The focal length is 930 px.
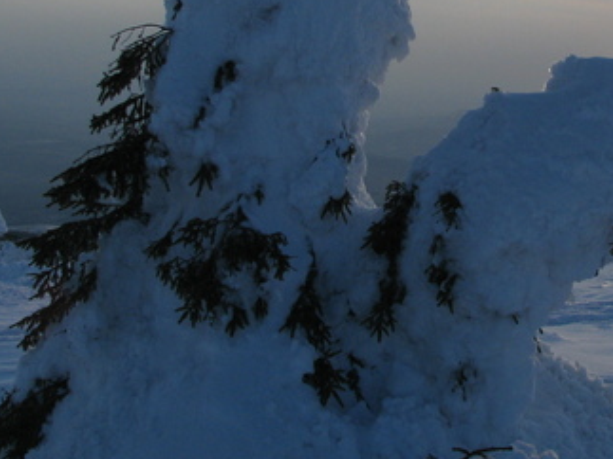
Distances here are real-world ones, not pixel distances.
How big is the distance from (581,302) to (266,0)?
11.5 meters

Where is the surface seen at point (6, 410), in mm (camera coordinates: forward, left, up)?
(7477, 2133, -1281)

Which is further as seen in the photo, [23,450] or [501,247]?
[23,450]

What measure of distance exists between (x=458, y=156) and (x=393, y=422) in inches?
71.8

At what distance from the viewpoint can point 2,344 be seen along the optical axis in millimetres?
13766

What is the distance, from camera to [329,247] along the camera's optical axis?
6.89 m

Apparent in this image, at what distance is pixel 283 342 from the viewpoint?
6.50 m

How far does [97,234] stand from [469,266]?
9.14ft

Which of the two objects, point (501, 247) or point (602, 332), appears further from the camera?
point (602, 332)

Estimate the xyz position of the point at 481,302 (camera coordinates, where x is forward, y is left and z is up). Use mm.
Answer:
(6315, -1191, -498)

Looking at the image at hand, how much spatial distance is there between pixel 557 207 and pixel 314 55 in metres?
2.02

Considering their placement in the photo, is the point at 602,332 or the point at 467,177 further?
the point at 602,332

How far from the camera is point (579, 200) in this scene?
19.5ft

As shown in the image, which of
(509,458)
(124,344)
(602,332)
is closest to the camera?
(509,458)

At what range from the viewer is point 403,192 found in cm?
672

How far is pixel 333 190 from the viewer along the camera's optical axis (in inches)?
267

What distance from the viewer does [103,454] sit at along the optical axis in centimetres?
660

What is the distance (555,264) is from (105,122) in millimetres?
3463

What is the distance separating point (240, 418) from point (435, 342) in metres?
1.41

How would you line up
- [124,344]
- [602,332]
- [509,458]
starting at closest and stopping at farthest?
[509,458] < [124,344] < [602,332]

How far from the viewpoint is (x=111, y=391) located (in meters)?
6.83

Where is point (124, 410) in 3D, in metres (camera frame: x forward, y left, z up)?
(6.70, 1.17, -1.18)

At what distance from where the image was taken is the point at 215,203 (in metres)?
6.80
